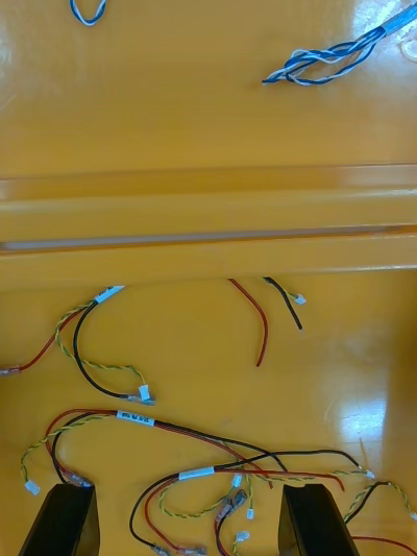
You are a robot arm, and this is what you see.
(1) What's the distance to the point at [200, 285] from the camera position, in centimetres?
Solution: 22.8 centimetres
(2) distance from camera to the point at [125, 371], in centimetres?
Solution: 23.9 centimetres
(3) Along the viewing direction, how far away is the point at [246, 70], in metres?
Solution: 0.197 metres
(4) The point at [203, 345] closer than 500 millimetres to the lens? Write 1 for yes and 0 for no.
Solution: 1
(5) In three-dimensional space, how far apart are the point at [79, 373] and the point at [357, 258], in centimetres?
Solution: 16.6 centimetres
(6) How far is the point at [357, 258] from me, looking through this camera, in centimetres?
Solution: 16.3 centimetres
